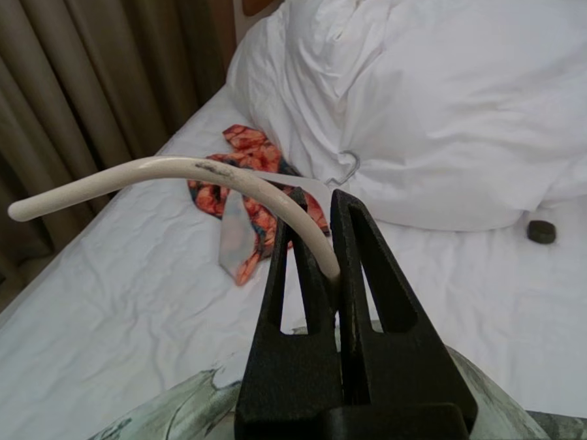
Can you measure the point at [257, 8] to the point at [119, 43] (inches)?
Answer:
24.1
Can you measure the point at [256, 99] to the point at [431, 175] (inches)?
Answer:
21.3
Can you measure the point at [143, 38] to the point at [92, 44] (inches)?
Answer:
11.1
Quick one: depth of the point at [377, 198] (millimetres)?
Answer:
936
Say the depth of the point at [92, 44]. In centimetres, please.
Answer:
157.7
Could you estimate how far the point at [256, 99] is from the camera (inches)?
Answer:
45.9
